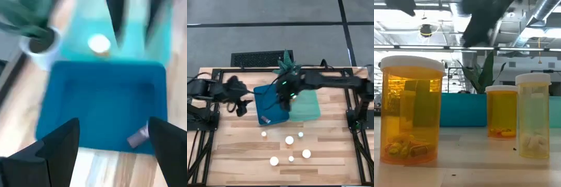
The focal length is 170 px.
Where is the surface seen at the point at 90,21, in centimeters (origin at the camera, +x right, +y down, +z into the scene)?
(-0.9, -22.2, 52.0)

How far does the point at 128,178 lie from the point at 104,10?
18.51 inches

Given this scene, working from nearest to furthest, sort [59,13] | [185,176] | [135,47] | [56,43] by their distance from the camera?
[185,176] < [56,43] < [135,47] < [59,13]

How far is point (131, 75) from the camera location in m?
0.400

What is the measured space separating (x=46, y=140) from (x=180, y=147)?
57 mm

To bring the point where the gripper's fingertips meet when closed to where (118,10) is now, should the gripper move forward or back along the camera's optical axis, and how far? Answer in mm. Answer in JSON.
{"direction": "forward", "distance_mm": 98}

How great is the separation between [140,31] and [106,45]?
14.8cm

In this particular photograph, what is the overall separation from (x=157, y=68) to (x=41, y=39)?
10.70 inches

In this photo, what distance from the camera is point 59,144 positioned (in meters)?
0.069

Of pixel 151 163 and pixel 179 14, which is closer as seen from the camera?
pixel 151 163

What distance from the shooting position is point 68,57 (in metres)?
0.436

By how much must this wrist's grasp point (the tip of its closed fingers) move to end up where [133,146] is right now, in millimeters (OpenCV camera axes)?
(72, 94, 248)

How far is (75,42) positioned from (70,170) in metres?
0.453

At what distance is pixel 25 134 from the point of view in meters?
0.417

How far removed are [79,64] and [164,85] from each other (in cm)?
19.9

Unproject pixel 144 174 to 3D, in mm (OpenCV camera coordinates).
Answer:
(106, 169, 346)

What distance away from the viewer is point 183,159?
6.7 cm

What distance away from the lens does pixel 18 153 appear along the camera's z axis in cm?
6.3

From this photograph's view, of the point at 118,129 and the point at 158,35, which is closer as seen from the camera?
the point at 118,129

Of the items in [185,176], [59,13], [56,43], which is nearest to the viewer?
[185,176]

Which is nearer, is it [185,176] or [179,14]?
[185,176]

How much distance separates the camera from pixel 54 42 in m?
0.418

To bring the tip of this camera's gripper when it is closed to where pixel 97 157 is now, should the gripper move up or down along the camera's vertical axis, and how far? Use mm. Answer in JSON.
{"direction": "down", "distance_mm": 120}

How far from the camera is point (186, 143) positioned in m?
0.066

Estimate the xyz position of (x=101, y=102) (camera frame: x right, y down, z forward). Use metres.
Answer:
(0.019, 0.021, 0.417)

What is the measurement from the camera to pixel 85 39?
1.628 ft

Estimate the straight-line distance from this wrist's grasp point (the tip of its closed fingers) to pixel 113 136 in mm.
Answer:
285
